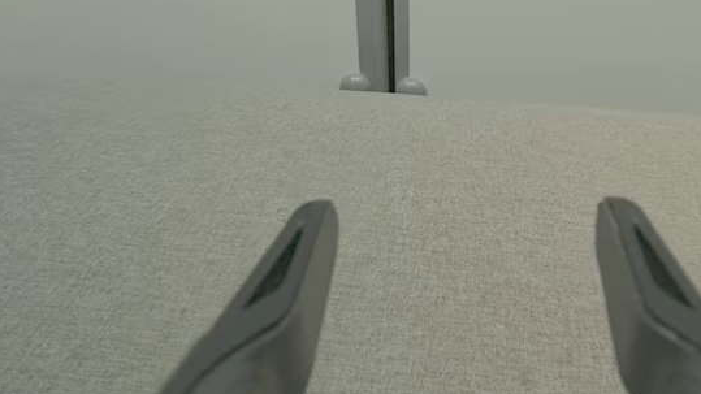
closest to lens, pixel (420,177) or pixel (317,130): pixel (420,177)
sensor-to-pixel (73,82) distance: 51 centimetres
camera range to pixel (129,208): 34 centimetres
pixel (182,144) camera range: 40 centimetres
